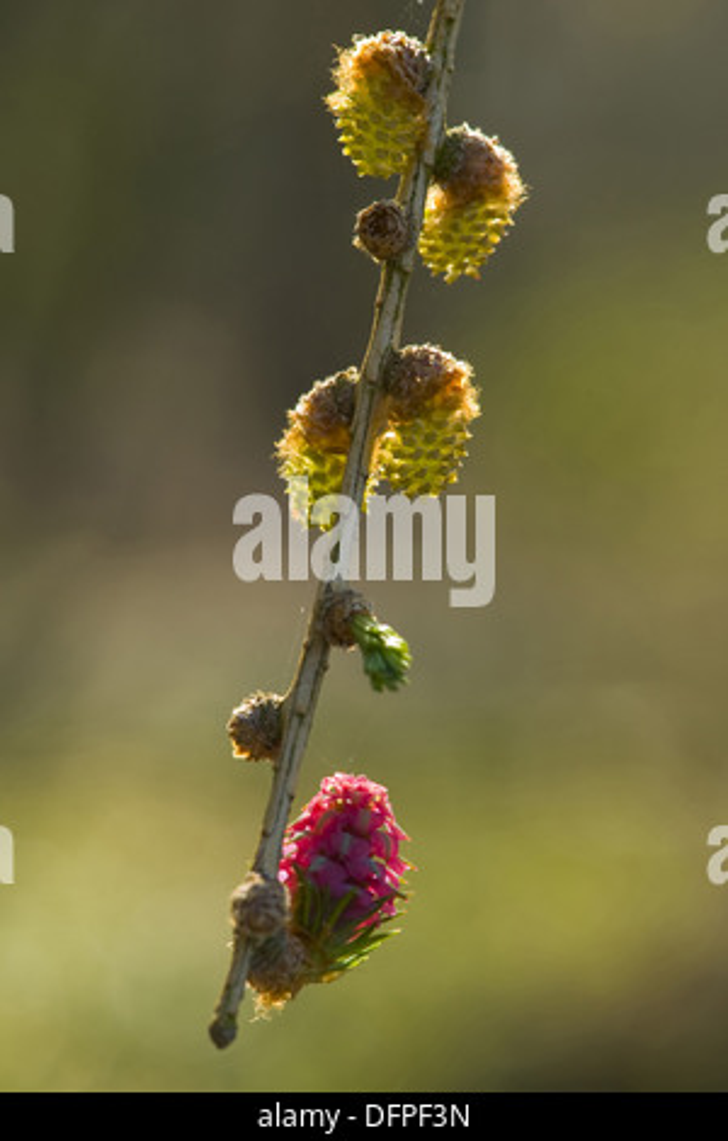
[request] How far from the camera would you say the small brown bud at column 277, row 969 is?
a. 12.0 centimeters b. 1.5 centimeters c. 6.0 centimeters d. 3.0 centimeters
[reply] a
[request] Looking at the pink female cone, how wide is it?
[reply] 0.8 centimeters
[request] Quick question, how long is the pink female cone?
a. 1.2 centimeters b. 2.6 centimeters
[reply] a
